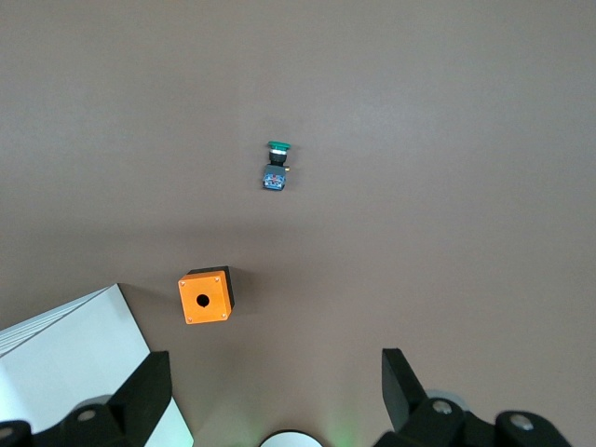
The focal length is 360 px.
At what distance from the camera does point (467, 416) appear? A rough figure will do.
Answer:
~10 cm.
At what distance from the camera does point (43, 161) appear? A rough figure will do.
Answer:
~63 cm.
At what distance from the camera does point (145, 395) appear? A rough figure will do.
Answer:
~13 cm.
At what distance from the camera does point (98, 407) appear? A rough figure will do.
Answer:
~11 cm.
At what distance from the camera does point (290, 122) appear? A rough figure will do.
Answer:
~61 cm.
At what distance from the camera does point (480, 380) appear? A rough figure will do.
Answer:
~68 cm.
